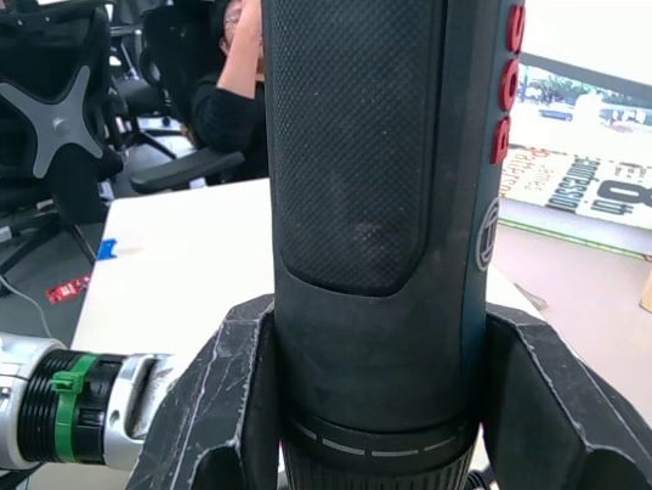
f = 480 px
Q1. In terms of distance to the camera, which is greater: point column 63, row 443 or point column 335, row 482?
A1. point column 63, row 443

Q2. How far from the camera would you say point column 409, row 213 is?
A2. 2.4 inches

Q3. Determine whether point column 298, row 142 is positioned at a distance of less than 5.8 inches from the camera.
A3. yes

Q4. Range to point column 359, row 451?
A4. 3.0 inches

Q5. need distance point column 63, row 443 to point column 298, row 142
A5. 8.8 inches

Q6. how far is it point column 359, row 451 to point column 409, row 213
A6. 1.6 inches

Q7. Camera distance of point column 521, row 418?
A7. 2.7 inches

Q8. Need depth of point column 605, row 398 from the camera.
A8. 2.4 inches

